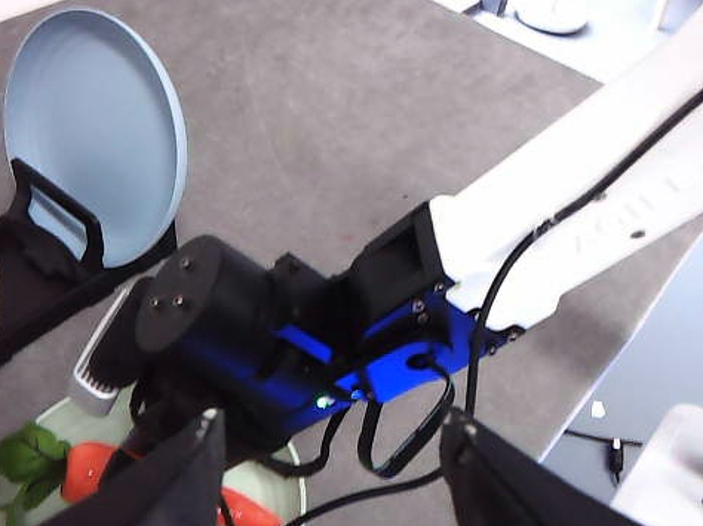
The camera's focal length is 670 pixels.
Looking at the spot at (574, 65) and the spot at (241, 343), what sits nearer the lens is the spot at (241, 343).
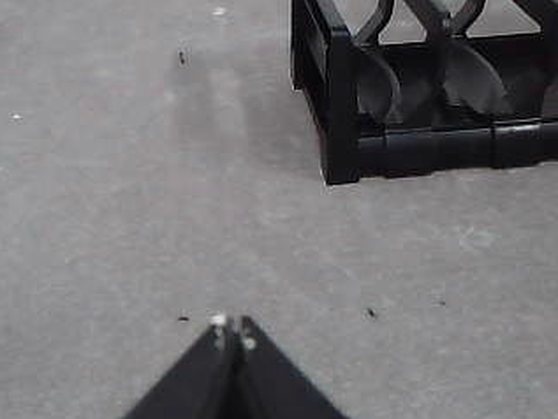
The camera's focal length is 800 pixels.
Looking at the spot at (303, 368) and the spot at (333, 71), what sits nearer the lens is the spot at (303, 368).
